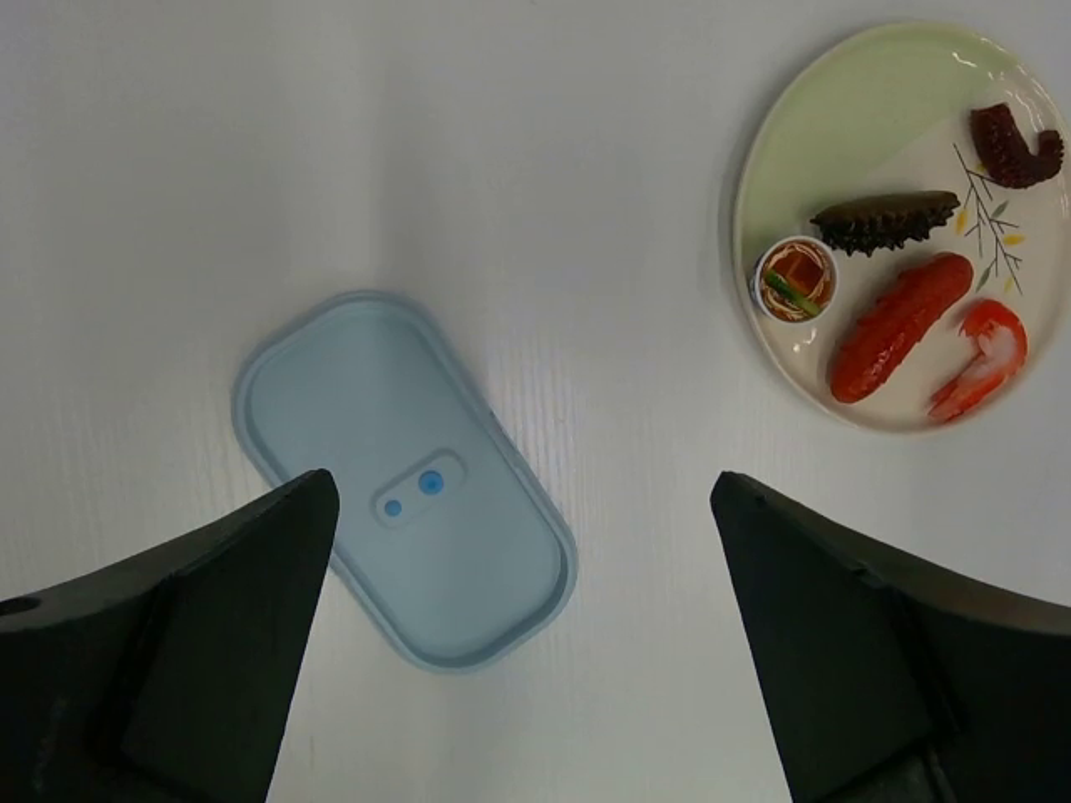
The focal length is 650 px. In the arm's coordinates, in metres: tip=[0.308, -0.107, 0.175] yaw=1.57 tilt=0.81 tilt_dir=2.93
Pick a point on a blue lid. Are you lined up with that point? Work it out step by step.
Blue lid: at (456, 551)
Where the gripper would land, going straight down: (460, 423)
Error right in the image: about -0.001 m
Error up in the image: about -0.062 m
Image right, in the arm's axes = (cos(yaw), sin(yaw)) = (cos(1.57), sin(1.57)) = (0.001, 1.000)
Image up, in the arm's axes = (-sin(yaw), cos(yaw)) = (-1.000, 0.001)
Move = error right * image right + error up * image up = -0.001 * (0.001, 1.000) + (-0.062) * (-1.000, 0.001) = (0.062, -0.001) m
Target = tip + move = (0.308, -0.107) + (0.062, -0.001) = (0.370, -0.108) m
Distance to move = sqrt(0.062^2 + (-0.001)^2) = 0.062 m
Lined up (within 0.02 m)? 0.062 >= 0.02, so no
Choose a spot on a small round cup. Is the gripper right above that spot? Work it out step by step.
Small round cup: at (820, 246)
Where the gripper would land, going straight down: (460, 423)
Error right in the image: about 0.168 m
Error up in the image: about 0.085 m
Image right, in the arm's axes = (cos(yaw), sin(yaw)) = (cos(1.57), sin(1.57)) = (0.001, 1.000)
Image up, in the arm's axes = (-sin(yaw), cos(yaw)) = (-1.000, 0.001)
Move = error right * image right + error up * image up = 0.168 * (0.001, 1.000) + 0.085 * (-1.000, 0.001) = (-0.085, 0.168) m
Target = tip + move = (0.308, -0.107) + (-0.085, 0.168) = (0.223, 0.061) m
Distance to move = sqrt((-0.085)^2 + 0.168^2) = 0.188 m
Lined up (within 0.02 m)? 0.188 >= 0.02, so no
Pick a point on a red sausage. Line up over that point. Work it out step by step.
Red sausage: at (887, 333)
Where the gripper would land, going straight down: (460, 423)
Error right in the image: about 0.205 m
Error up in the image: about 0.045 m
Image right, in the arm's axes = (cos(yaw), sin(yaw)) = (cos(1.57), sin(1.57)) = (0.001, 1.000)
Image up, in the arm's axes = (-sin(yaw), cos(yaw)) = (-1.000, 0.001)
Move = error right * image right + error up * image up = 0.205 * (0.001, 1.000) + 0.045 * (-1.000, 0.001) = (-0.045, 0.205) m
Target = tip + move = (0.308, -0.107) + (-0.045, 0.205) = (0.263, 0.098) m
Distance to move = sqrt((-0.045)^2 + 0.205^2) = 0.210 m
Lined up already (within 0.02 m)? 0.210 >= 0.02, so no
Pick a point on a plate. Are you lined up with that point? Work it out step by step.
Plate: at (872, 121)
Where the gripper would land, going straight down: (460, 423)
Error right in the image: about 0.208 m
Error up in the image: about 0.153 m
Image right, in the arm's axes = (cos(yaw), sin(yaw)) = (cos(1.57), sin(1.57)) = (0.001, 1.000)
Image up, in the arm's axes = (-sin(yaw), cos(yaw)) = (-1.000, 0.001)
Move = error right * image right + error up * image up = 0.208 * (0.001, 1.000) + 0.153 * (-1.000, 0.001) = (-0.153, 0.208) m
Target = tip + move = (0.308, -0.107) + (-0.153, 0.208) = (0.155, 0.101) m
Distance to move = sqrt((-0.153)^2 + 0.208^2) = 0.258 m
Lined up (within 0.02 m)? 0.258 >= 0.02, so no
